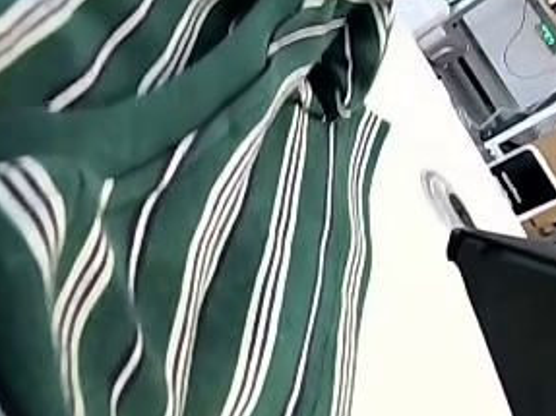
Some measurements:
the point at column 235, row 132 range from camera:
17.8 cm
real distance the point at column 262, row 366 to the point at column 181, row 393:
3.2 cm
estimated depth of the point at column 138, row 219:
13.5 cm
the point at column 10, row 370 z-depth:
9.4 cm
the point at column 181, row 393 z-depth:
13.0 cm
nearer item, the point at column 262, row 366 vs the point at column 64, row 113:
the point at column 64, row 113
